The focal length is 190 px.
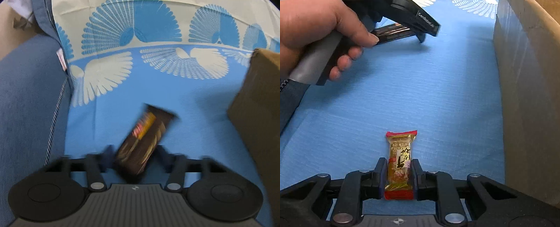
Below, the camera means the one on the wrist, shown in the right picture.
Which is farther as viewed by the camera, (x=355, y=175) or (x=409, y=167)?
(x=409, y=167)

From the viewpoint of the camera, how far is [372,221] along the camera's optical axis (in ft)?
0.177

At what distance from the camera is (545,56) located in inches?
3.93

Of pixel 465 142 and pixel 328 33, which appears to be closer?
pixel 328 33

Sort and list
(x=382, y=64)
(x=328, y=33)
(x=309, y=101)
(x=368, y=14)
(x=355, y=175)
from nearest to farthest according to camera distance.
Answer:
(x=355, y=175), (x=328, y=33), (x=368, y=14), (x=309, y=101), (x=382, y=64)

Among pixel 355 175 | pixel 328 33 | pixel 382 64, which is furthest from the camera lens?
pixel 382 64

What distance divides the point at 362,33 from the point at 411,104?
0.105m

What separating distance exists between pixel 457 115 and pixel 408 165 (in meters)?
0.097

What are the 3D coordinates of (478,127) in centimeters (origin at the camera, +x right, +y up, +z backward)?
(6.8, -1.6, -21.2)

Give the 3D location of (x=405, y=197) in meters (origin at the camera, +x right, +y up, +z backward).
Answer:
(-0.010, -0.068, -0.143)

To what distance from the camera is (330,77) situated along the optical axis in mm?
189

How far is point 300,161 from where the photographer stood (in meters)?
0.193

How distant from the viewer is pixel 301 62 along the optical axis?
0.506 ft

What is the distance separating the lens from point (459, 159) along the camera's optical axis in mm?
188

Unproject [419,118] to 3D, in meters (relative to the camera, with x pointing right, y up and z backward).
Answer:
(0.000, -0.006, -0.224)

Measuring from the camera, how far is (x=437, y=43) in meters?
0.325

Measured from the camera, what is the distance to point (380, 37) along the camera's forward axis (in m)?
0.328

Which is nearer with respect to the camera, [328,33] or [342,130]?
[328,33]

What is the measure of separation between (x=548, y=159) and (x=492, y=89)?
0.561 feet

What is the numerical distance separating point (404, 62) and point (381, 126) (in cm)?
12.6

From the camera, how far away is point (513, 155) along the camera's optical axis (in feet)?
0.504

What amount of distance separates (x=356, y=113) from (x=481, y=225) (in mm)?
212

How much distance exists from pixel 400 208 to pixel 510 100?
0.503 ft
